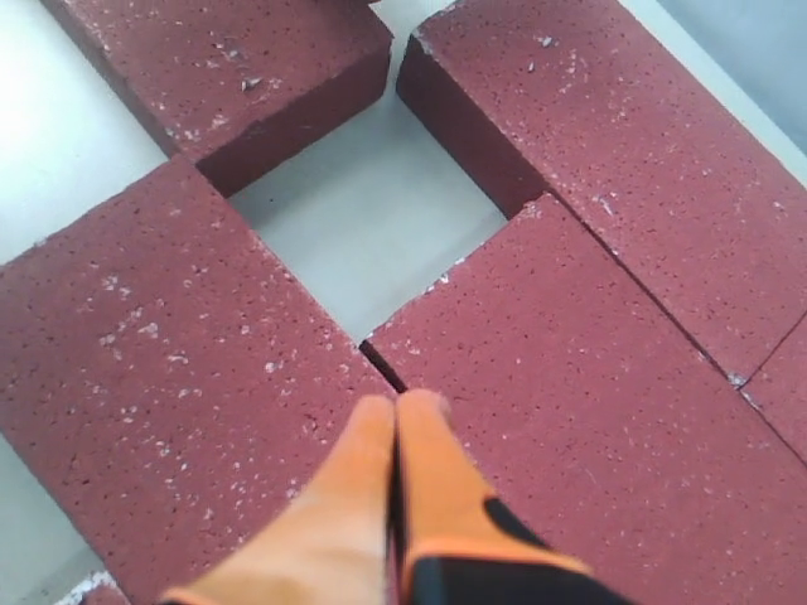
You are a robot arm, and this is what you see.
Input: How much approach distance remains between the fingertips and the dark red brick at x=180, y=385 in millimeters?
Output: Around 106 millimeters.
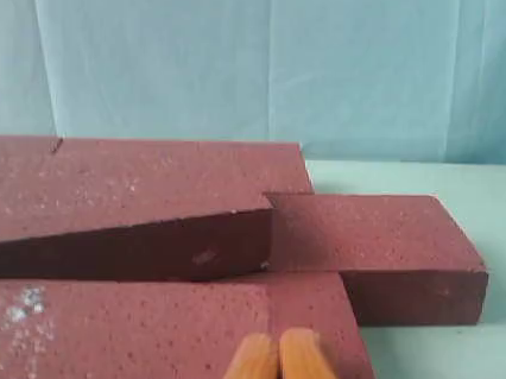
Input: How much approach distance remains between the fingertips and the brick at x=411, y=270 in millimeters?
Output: Around 277 millimeters.
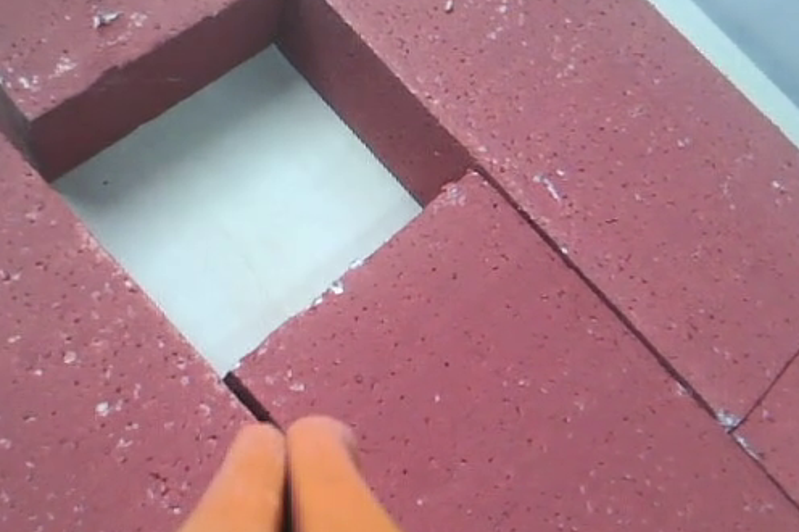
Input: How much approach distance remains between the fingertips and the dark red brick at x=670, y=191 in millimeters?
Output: Around 193 millimeters.
